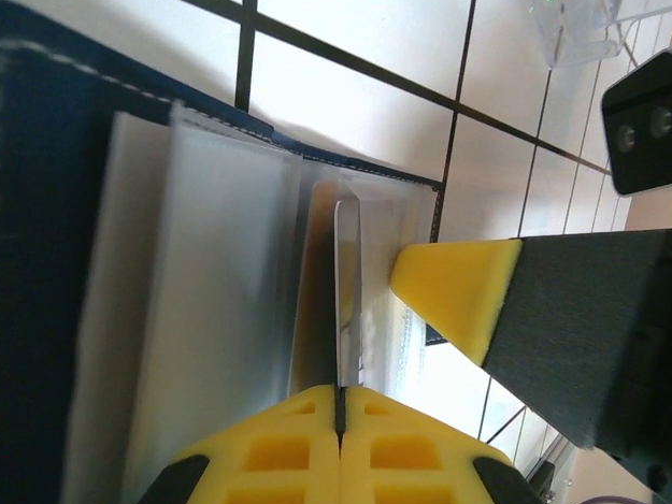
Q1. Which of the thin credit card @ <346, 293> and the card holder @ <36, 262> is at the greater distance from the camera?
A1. the thin credit card

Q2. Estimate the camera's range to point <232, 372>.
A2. 3.9 inches

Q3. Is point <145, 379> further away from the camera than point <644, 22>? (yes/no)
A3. no

